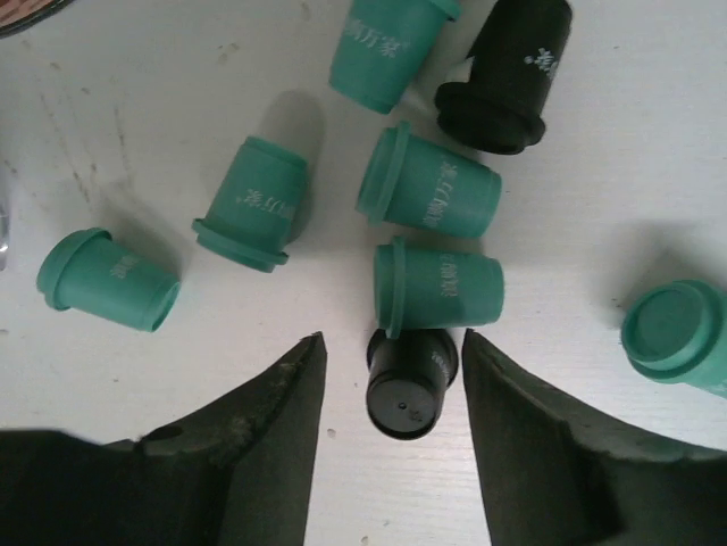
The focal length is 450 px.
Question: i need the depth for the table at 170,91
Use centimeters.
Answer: Depth: 17.1cm.

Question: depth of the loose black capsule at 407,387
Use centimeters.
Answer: The loose black capsule at 407,387 sits about 14.3cm away.

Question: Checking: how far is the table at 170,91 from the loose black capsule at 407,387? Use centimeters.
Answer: Just about 14.2cm.

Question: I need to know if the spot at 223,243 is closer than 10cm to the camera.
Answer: No.

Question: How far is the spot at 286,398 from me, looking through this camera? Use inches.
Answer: The camera is 3.7in from the spot at 286,398.

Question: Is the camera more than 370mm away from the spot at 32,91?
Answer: No.

